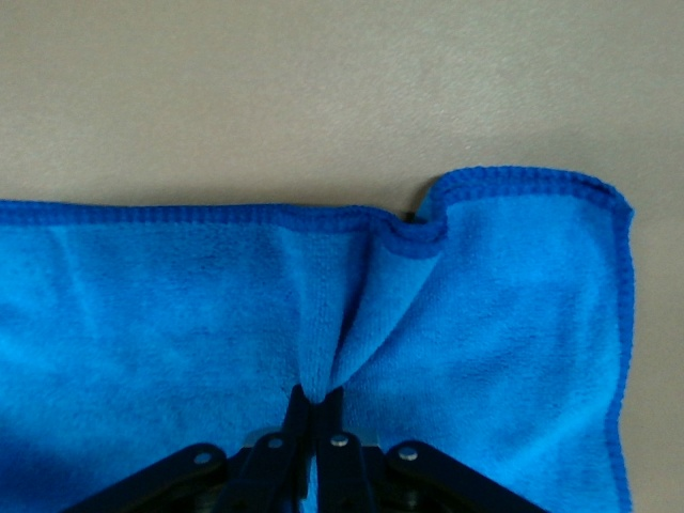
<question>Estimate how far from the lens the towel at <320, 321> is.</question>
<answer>About 0.142 m.</answer>
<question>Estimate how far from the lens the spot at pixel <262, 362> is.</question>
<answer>About 0.151 m.</answer>
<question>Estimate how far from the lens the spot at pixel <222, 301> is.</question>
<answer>About 0.147 m.</answer>
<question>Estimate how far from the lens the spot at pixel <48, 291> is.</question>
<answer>About 0.146 m.</answer>
